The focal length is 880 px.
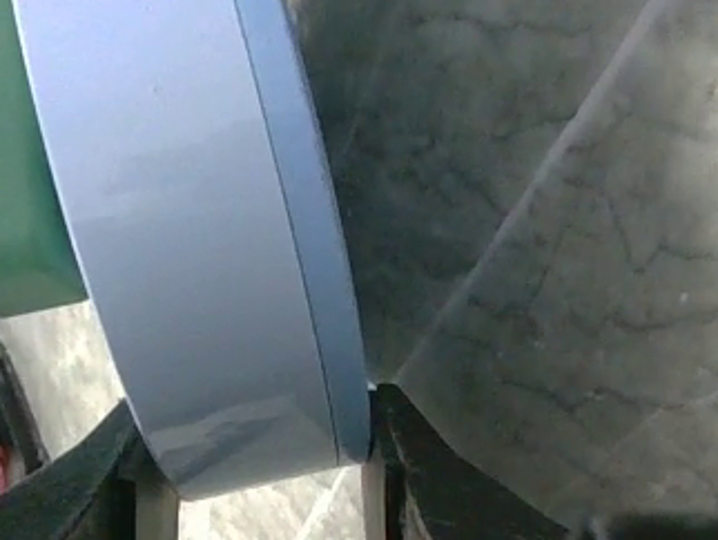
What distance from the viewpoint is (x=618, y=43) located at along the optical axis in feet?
0.35

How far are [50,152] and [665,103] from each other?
0.226 feet

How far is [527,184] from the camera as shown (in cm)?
12.4

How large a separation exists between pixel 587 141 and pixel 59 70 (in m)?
0.07

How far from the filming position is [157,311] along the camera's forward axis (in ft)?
0.30

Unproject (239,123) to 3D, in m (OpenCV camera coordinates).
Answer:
(-0.012, -0.015, 0.090)

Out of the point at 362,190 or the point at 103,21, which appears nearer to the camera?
the point at 103,21

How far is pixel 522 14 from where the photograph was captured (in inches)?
4.76

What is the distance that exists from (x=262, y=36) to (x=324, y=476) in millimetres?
118

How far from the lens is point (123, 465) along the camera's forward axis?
0.11 meters

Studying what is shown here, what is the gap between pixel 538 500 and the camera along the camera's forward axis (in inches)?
5.11

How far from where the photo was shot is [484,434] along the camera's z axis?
0.455 ft

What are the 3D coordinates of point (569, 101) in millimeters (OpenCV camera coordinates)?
(27, -22, 116)

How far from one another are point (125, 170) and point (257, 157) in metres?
0.01

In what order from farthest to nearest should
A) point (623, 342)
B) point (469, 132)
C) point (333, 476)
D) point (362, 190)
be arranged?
point (333, 476) → point (362, 190) → point (469, 132) → point (623, 342)

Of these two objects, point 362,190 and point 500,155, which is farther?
point 362,190

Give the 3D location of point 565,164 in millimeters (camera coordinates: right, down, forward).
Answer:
(27, -14, 117)

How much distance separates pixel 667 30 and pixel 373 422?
65mm

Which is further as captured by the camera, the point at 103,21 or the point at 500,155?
the point at 500,155

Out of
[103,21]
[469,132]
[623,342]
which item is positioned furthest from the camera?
[469,132]

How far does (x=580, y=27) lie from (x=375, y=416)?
6.0 centimetres

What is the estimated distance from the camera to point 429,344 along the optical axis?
14.9 cm

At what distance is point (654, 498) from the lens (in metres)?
0.11
